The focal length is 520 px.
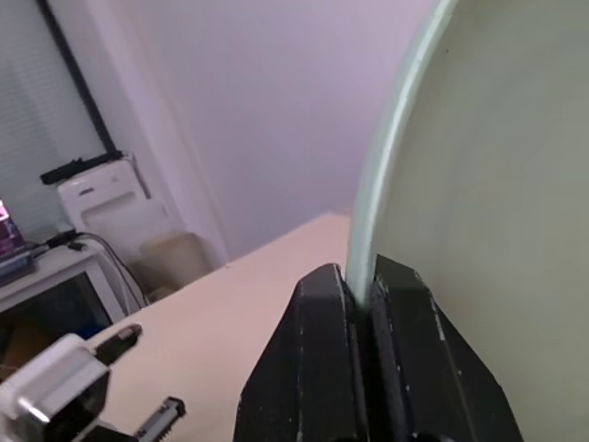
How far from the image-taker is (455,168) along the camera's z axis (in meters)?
0.112

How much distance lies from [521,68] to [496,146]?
0.017 metres

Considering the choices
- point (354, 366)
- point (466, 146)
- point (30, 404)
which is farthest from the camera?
point (30, 404)

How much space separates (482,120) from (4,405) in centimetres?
20.9

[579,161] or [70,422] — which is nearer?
[579,161]

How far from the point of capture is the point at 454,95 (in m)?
0.106

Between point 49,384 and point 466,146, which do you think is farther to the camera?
point 49,384

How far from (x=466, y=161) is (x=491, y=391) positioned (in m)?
0.061

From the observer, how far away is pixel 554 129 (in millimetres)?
122

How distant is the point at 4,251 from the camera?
1387 mm

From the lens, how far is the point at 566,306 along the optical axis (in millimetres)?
133

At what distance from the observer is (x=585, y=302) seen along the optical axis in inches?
5.36

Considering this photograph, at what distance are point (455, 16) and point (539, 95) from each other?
0.168ft

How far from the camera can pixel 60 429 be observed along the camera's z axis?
22.1 cm

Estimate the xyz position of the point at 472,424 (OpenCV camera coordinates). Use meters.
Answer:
(0.021, 0.024, 0.060)

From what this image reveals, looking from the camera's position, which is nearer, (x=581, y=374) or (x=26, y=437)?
(x=581, y=374)

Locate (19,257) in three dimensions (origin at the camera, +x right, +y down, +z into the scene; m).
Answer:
(-0.733, 0.098, 1.378)

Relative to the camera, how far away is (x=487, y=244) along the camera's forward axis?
0.118m

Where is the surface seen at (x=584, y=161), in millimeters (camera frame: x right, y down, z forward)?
(72, -15, 128)

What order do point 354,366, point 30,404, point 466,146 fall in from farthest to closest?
1. point 30,404
2. point 466,146
3. point 354,366

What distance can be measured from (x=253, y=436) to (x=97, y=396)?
0.205m

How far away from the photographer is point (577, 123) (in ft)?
0.411
